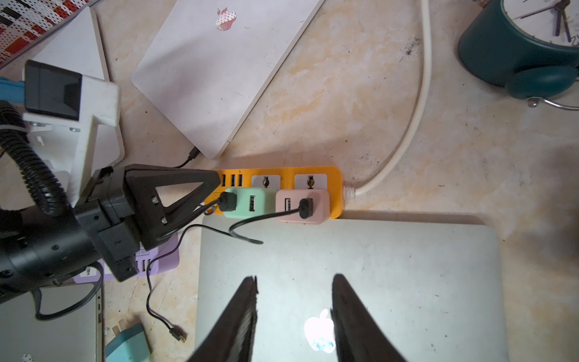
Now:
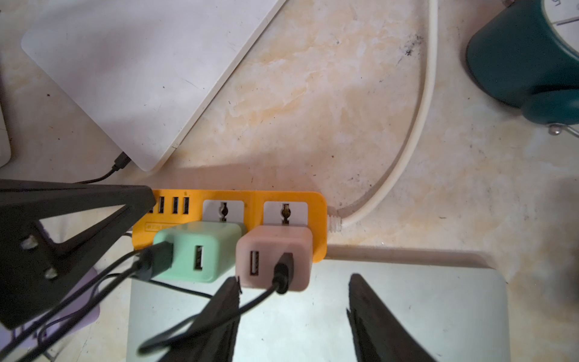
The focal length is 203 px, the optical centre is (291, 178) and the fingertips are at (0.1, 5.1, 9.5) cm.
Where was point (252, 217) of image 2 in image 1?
[286, 185]
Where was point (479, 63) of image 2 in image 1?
[469, 54]
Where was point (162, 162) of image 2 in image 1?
[221, 152]
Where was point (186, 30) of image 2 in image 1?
[236, 57]
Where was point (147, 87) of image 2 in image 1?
[210, 100]
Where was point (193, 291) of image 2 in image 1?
[246, 238]
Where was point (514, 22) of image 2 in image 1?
[486, 20]
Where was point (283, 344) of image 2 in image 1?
[308, 283]
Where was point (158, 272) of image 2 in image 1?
[229, 209]
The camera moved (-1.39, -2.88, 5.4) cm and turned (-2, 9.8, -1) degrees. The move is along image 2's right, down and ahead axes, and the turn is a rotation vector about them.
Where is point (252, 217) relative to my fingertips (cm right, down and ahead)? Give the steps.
Match in image 1: (286, 185)
Lens distortion: small
Corrected for the turn = (286, 185) rotated by (2, -9.8, 1) degrees = (251, 178)
Shift in y = 178 − 217 = -39 px
Pixels from centre = 178 − 178 = 0 px
Depth = (focal length × move down − pixels from centre × move ahead) ÷ shift = (203 × (-2.88) − 0 × 5.4) ÷ (-39) = (-584.64 − 0) ÷ (-39) = -584.64 ÷ (-39) = 15.0 cm
Right of the camera ≈ -2.8 cm
Down from the camera ≈ 2.7 cm
Offset = (right, down, depth) − fingertips = (-2.8, 2.7, 15.0) − (0.1, 5.1, 9.5) = (-2.9, -2.4, 5.5) cm
Would the fingertips close on that exact spot? no
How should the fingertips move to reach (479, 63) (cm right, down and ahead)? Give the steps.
Match in image 1: (469, 54)
Lens distortion: small
Corrected for the turn = (469, 54) rotated by (2, -9.8, 1) degrees = (420, 62)
Shift in x = 420 − 479 = -59 px
Pixels from centre = 420 − 291 = 129 px
Depth = (focal length × move right − pixels from centre × move ahead) ÷ shift = (203 × (-1.39) − 129 × 5.4) ÷ (-59) = (-282.17 − 696.6) ÷ (-59) = -978.77 ÷ (-59) = 16.6 cm
Right of the camera ≈ 15.5 cm
Down from the camera ≈ -8.8 cm
Offset = (right, down, depth) − fingertips = (15.5, -8.8, 16.6) − (0.1, 5.1, 9.5) = (15.4, -13.9, 7.1) cm
Would the fingertips close on that exact spot? no
